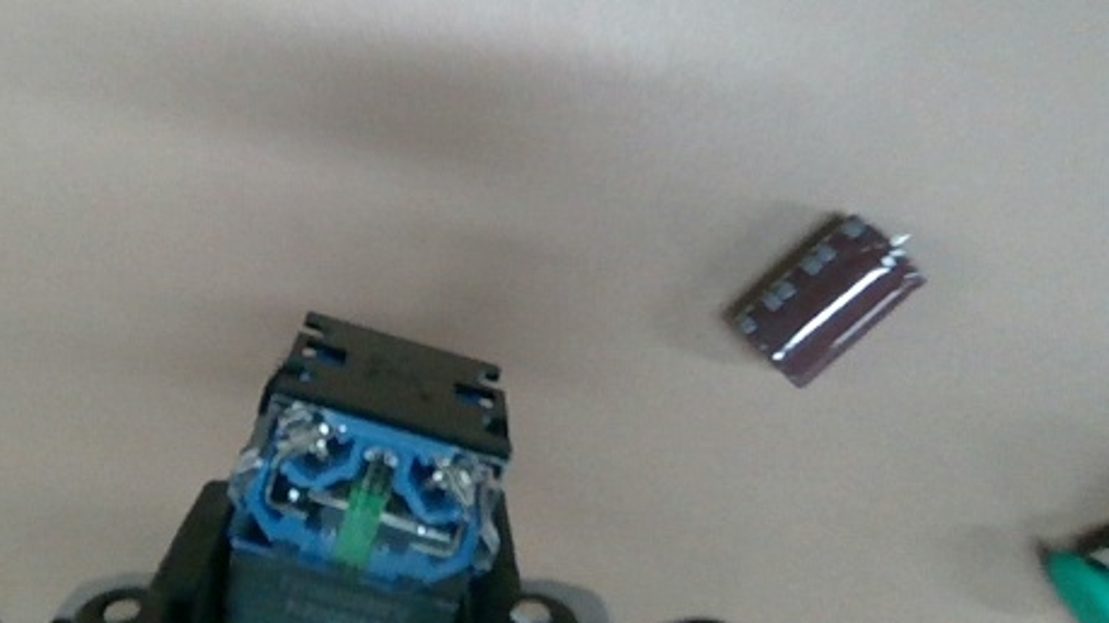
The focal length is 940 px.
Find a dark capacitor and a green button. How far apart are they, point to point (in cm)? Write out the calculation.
Dark capacitor: at (825, 300), depth ≈ 28.3 cm
Green button: at (1100, 592), depth ≈ 30.0 cm
Gap across the image ≈ 13.7 cm
Depth gap = 30.0 - 28.3 = 1.7 cm
Total distance = sqrt(gap across the image^2 + depth gap^2) = sqrt(13.7^2 + 1.7^2) = 13.8 cm
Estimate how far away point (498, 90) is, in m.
0.300
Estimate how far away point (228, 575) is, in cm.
13.9
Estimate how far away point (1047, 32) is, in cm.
28.6
